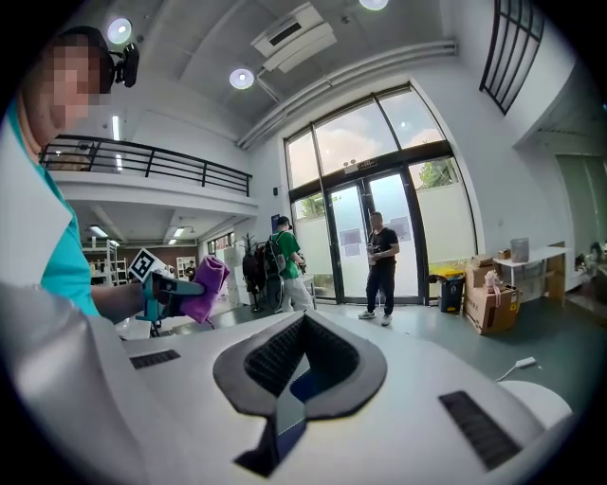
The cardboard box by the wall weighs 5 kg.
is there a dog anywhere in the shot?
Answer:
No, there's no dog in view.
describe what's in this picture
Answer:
A fisheye view over a gripper in a bright hall, with a person in a teal top at left using a handheld gripper on a purple cloth, and two people near tall glass doors.
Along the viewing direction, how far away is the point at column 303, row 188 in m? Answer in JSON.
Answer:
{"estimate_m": 3.29}
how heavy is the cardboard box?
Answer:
5 kg
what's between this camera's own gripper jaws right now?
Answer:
Nothing, they look empty
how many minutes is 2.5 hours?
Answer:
2.5 hours is 150 minutes.
